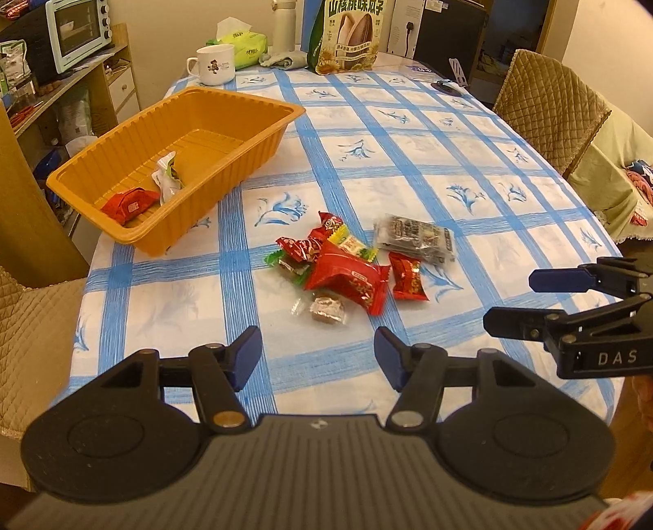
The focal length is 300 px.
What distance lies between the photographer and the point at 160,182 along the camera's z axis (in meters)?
0.320

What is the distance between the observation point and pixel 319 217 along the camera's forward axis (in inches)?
12.62

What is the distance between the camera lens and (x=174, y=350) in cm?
21.7

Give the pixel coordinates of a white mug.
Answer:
(214,65)

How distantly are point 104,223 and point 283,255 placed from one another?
0.161 meters

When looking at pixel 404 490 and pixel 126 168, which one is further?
pixel 126 168

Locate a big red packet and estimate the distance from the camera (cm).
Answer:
(347, 281), 24.2 cm

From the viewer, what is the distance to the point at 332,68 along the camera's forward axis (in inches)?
24.78

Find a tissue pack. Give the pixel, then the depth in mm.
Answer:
(241, 41), 600 mm

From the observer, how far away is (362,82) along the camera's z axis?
2.021 feet

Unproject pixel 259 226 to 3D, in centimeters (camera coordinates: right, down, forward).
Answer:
(-6.1, -3.3, 30.7)

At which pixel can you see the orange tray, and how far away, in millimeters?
[229, 102], 384 millimeters

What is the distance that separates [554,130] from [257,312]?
1.103 m

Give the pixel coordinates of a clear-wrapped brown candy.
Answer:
[327, 308]

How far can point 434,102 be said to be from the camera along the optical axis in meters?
0.591

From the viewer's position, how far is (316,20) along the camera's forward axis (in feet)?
1.703

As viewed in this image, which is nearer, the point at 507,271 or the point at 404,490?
the point at 404,490

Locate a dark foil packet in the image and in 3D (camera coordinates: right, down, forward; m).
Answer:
[414, 239], at (0.092, -0.018, 0.283)

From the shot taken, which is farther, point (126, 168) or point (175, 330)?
point (126, 168)

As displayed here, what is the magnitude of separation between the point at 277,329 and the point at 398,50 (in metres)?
1.353

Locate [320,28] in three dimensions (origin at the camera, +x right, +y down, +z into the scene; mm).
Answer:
(5, -501, 527)

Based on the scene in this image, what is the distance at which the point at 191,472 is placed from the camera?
0.042m

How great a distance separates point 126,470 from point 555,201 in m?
0.597
